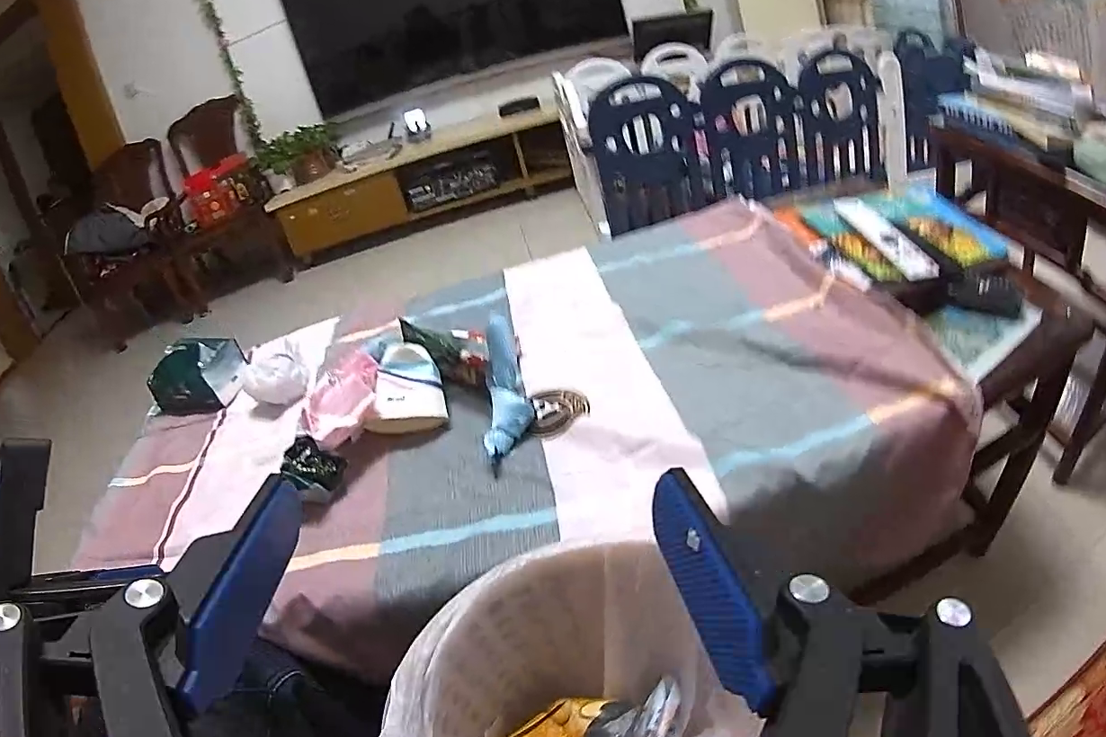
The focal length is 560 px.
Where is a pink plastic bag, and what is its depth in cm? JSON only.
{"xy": [341, 402], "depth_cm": 54.0}
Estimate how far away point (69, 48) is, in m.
2.30
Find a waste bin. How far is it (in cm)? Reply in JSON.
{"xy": [560, 621], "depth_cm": 38.7}
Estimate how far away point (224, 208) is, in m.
2.48
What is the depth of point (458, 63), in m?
2.58
